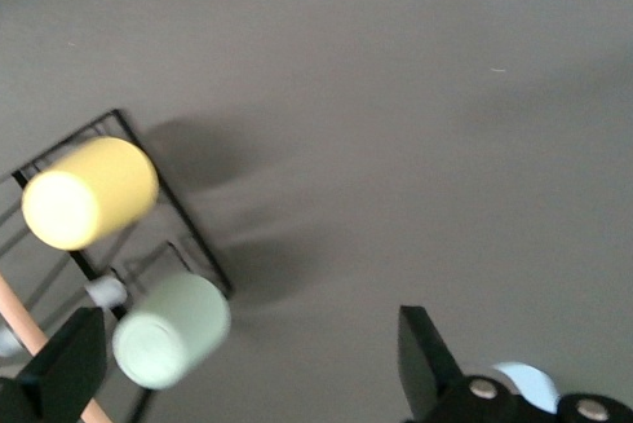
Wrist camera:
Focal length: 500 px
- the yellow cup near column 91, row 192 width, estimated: 6.5 centimetres
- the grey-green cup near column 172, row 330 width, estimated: 6.6 centimetres
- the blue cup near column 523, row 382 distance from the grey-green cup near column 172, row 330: 38.3 centimetres
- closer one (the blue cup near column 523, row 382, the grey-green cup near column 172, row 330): the grey-green cup
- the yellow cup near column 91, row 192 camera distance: 34.7 centimetres
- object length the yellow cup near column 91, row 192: 10.1 centimetres
